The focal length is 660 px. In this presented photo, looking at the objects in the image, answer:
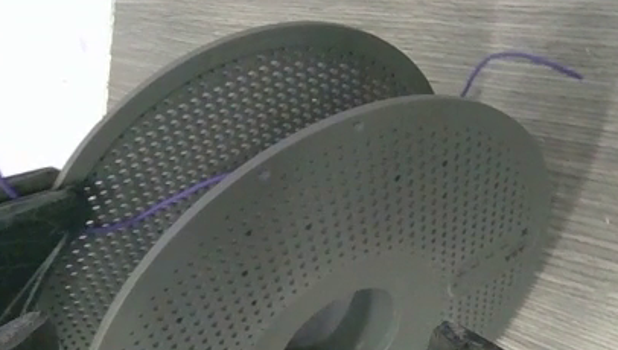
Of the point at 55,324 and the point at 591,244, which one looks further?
the point at 591,244

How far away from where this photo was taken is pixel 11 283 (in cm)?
20.8

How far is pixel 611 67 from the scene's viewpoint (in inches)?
11.26

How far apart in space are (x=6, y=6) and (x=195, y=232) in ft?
1.636

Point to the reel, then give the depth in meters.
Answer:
(376, 204), 0.205 meters

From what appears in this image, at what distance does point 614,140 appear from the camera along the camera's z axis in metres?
0.284

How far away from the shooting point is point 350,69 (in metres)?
0.242

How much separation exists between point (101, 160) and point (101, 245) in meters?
0.030

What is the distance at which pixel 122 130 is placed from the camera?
21.6 cm

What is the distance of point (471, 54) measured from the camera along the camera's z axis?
1.084 feet

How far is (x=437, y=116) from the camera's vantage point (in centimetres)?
20.2

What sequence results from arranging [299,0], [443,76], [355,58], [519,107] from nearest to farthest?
[355,58], [519,107], [443,76], [299,0]

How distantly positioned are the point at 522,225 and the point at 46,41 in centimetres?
50.1

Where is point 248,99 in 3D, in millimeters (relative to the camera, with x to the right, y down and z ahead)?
(-21, -25, 229)

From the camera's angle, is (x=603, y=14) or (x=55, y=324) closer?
(x=55, y=324)

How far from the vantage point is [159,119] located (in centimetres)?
22.0

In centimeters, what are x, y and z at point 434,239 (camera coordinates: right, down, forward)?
(4.2, 2.2, 22.7)
